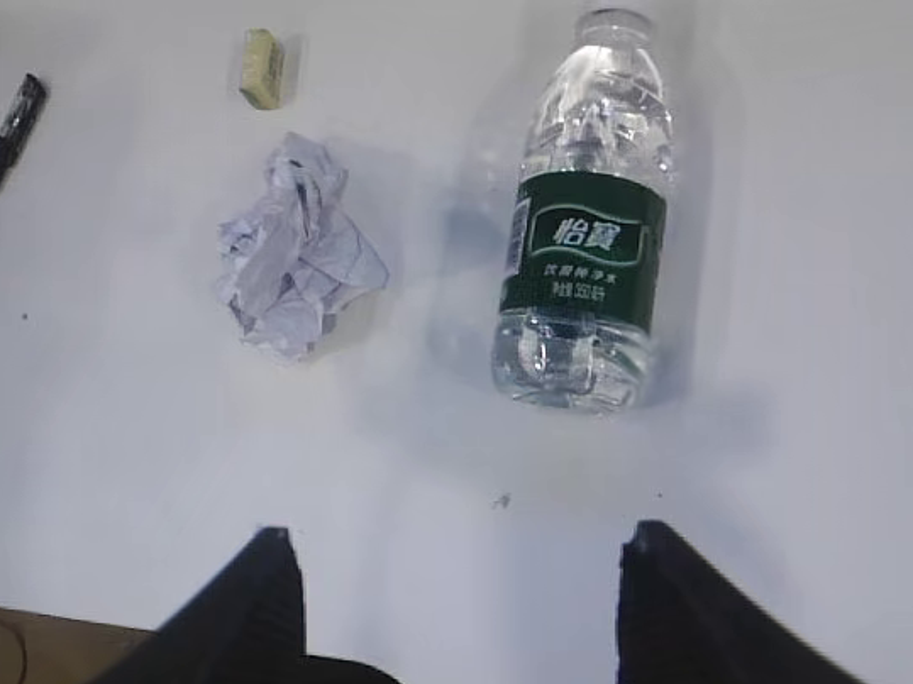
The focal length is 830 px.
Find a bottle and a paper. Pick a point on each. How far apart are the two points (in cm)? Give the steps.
Bottle: pixel (573, 347), depth ≈ 30.3 cm
Paper: pixel (298, 258), depth ≈ 35.7 cm
Difference across the image ≈ 11.8 cm
Depth difference = 35.7 − 30.3 = 5.4 cm
Distance = √(difference across the image² + depth difference²) = √(11.8² + 5.4²) = 13.0 cm
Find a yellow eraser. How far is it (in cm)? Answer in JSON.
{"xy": [261, 63], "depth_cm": 40.6}
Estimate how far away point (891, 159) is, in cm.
33.8
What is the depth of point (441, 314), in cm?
37.9
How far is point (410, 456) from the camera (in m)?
0.370
